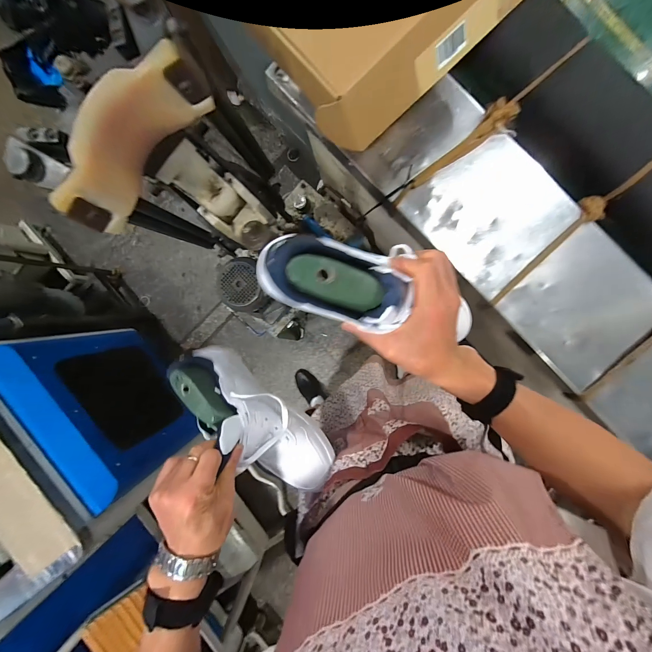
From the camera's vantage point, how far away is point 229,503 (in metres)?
0.32

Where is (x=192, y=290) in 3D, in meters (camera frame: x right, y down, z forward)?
(-0.645, -0.169, 1.372)

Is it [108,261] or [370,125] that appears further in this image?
[108,261]

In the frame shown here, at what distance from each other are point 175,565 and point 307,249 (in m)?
0.35

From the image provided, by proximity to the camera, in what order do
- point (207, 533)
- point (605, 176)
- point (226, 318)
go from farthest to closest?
point (226, 318), point (605, 176), point (207, 533)

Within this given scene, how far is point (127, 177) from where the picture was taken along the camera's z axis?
0.32 metres

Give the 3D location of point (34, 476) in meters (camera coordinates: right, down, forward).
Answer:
(-0.644, 0.333, 0.629)

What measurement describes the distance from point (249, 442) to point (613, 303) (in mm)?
690

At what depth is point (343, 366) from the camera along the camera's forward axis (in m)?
1.30

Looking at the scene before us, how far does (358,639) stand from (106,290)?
1.62m

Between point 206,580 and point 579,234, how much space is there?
77.6 centimetres

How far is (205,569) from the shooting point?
29.8 cm

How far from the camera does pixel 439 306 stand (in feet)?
0.90

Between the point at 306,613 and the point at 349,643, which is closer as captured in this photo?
the point at 349,643

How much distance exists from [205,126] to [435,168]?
1.465ft

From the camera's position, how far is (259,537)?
3.996 ft

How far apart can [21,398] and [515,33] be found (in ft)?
4.14

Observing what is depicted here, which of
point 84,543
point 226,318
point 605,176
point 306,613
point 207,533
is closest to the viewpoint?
point 306,613

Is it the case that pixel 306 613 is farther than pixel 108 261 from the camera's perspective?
No

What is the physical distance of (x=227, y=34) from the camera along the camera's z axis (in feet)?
3.25

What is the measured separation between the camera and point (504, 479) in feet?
0.80

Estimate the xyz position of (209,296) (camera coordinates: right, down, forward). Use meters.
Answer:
(-0.546, -0.137, 1.331)

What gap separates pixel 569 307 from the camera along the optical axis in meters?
0.54
